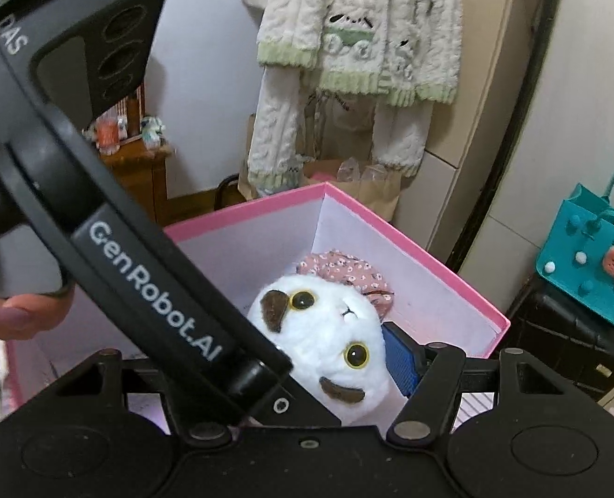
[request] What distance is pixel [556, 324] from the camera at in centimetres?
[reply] 61.4
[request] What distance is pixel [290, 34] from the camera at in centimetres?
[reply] 62.9
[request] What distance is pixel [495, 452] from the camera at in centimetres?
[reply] 4.4
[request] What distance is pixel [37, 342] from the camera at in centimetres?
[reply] 19.2
